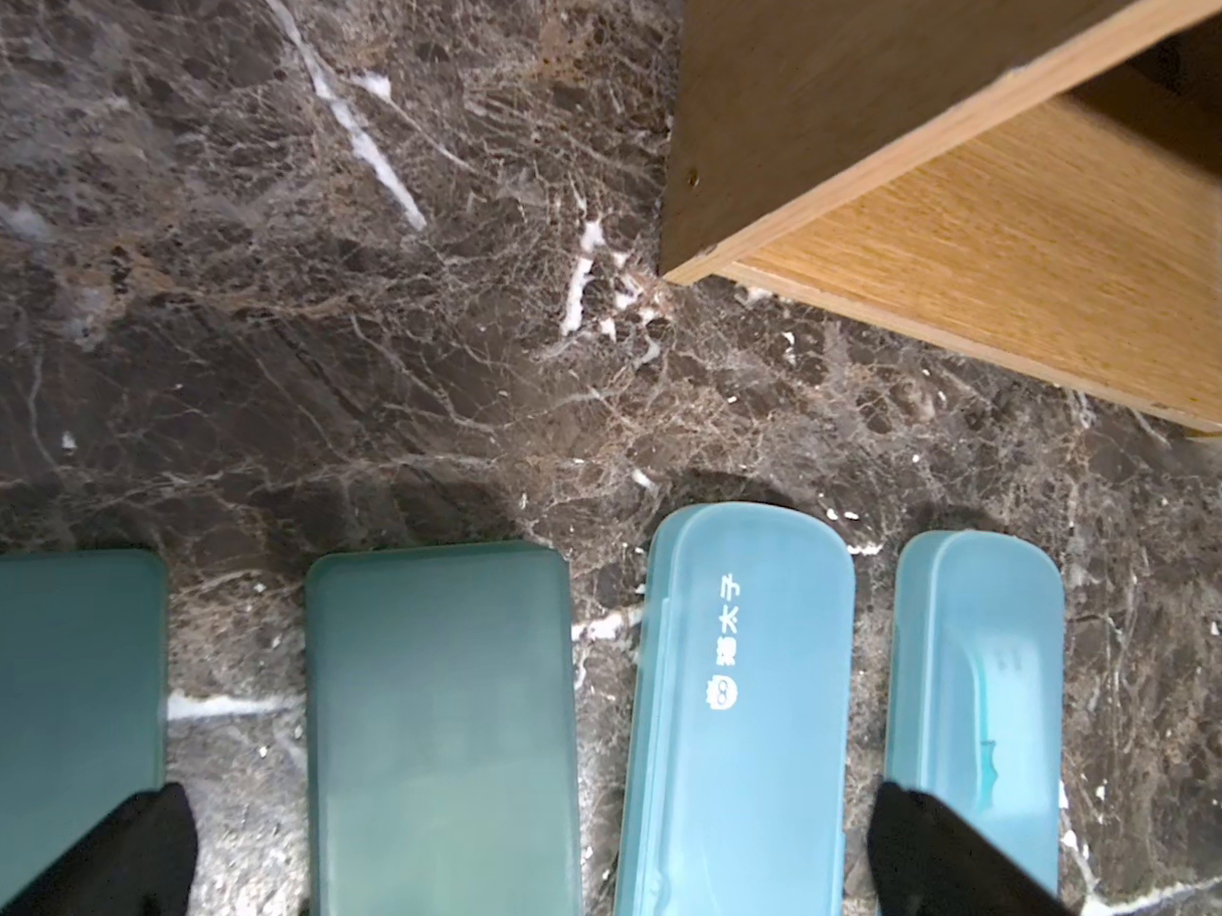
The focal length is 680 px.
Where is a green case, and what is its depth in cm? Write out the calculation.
Position in the image: (442, 741)
Edges: (309, 811), (578, 800)
Apparent size = √((578 - 309)² + (811 - 800)²) = 269 px
Real size ≈ 6.7 cm
Depth = focal length × real size / apparent size = 680 × 6.7 / 269 = 16.9 cm
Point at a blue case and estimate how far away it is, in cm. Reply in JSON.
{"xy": [733, 793], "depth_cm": 20.5}
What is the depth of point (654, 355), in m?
0.232
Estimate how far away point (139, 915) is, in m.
0.081
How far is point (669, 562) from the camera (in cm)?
21.1
